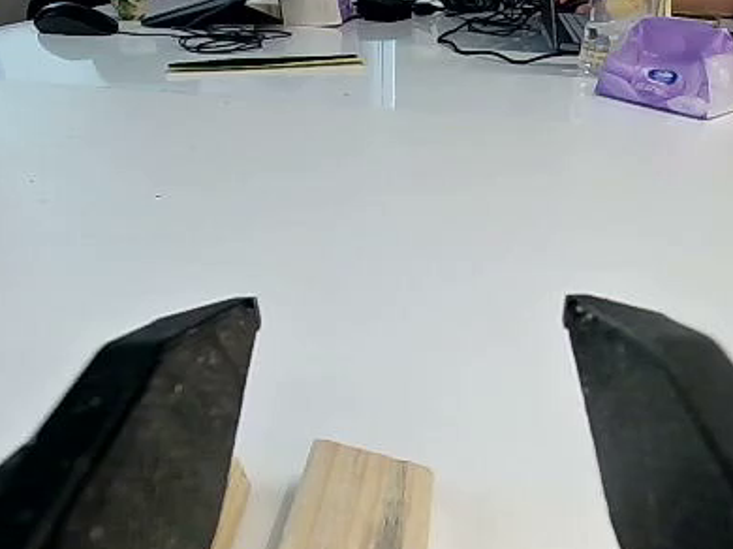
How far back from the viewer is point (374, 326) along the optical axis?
0.762 ft

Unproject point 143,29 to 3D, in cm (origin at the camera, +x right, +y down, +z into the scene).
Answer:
(-29.2, -32.6, 80.3)

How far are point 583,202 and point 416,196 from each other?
0.337 ft

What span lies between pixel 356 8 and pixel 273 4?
0.13 m

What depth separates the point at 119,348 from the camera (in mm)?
76

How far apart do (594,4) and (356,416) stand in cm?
58.2

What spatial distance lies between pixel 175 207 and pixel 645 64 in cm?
43.6

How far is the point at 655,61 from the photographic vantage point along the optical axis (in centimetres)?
50.4

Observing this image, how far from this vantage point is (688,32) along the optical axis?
1.557ft

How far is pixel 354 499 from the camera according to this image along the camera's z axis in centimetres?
14.5

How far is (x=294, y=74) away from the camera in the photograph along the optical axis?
0.61 metres

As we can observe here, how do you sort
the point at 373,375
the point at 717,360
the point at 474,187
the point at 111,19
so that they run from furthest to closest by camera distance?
the point at 111,19 → the point at 474,187 → the point at 373,375 → the point at 717,360

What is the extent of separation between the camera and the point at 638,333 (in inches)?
2.85

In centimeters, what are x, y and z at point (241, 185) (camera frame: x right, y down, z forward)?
(-7.4, -5.4, 35.5)

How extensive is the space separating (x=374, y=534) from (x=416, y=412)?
0.06 meters

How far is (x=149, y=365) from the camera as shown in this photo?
72 millimetres

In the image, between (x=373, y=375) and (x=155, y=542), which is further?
(x=373, y=375)

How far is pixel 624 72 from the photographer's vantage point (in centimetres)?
52.3

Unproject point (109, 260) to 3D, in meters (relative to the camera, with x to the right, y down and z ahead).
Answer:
(-0.117, -0.006, 0.280)

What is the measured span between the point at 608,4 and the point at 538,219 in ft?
1.30

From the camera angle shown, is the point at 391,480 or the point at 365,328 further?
the point at 365,328

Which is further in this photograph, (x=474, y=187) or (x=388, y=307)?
(x=474, y=187)

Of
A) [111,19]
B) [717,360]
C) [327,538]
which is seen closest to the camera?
[717,360]
